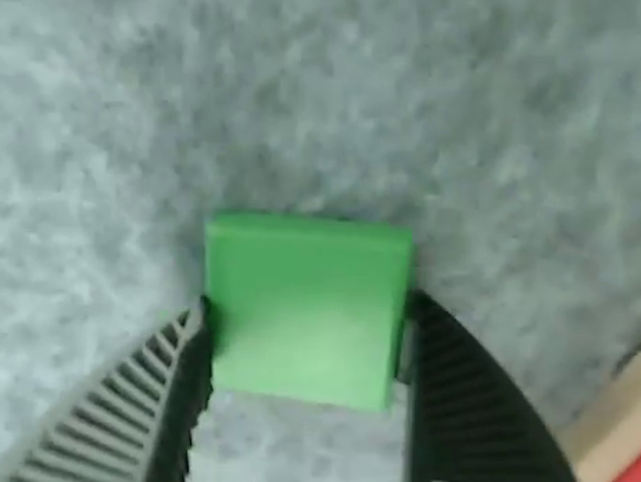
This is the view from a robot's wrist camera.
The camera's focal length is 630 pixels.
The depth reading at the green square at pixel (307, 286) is 11.1 cm.
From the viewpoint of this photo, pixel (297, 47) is 10.1 cm away.
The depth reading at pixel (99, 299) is 11.7 cm.
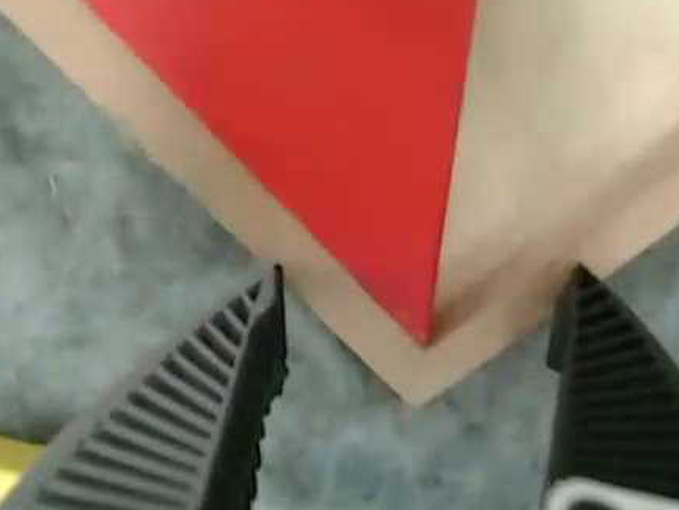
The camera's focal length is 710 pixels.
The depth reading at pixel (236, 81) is 11.4 cm.
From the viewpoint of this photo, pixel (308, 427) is 14.4 cm away.
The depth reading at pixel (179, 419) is 9.3 cm.
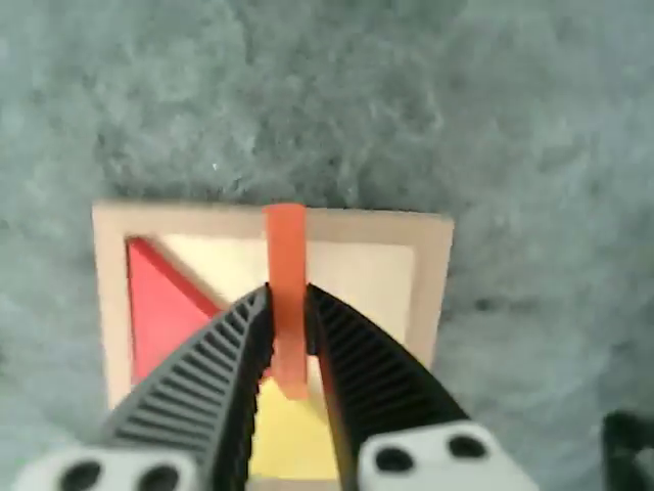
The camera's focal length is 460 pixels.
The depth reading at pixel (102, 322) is 17.6 cm.
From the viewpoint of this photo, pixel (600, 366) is 19.9 cm away.
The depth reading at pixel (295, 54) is 15.5 cm.
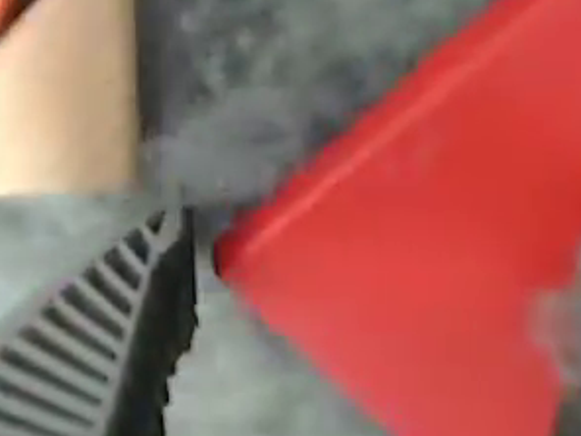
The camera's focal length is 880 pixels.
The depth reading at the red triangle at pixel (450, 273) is 11.9 cm.
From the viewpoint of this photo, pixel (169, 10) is 10.7 cm away.
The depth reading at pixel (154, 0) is 10.6 cm.
